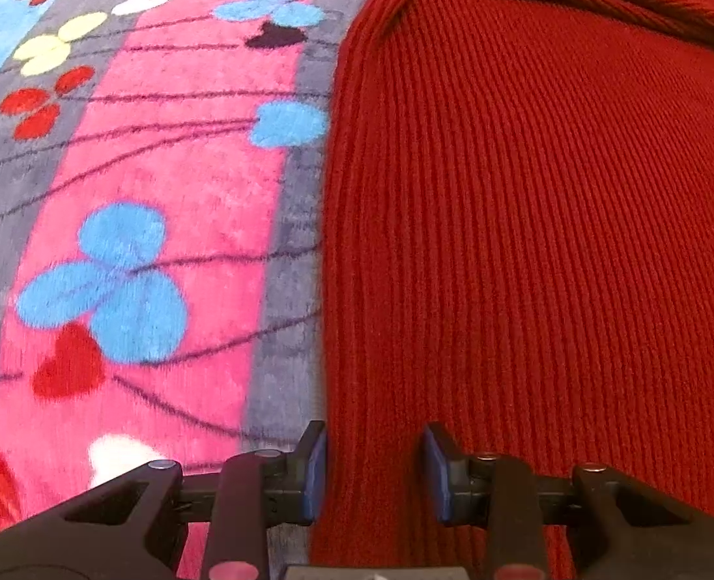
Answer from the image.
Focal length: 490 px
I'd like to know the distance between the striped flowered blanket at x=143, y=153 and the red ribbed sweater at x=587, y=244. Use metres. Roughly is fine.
About 0.21 m, straight-line.
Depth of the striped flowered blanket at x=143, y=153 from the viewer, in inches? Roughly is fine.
Estimated at 8 in.
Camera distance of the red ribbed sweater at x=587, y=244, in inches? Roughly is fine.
It's about 8 in away.
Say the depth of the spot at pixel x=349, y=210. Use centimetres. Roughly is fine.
19 cm, roughly.
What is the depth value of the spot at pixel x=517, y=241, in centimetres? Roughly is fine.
Roughly 19 cm from the viewpoint.
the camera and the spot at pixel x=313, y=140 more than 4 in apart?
Yep.
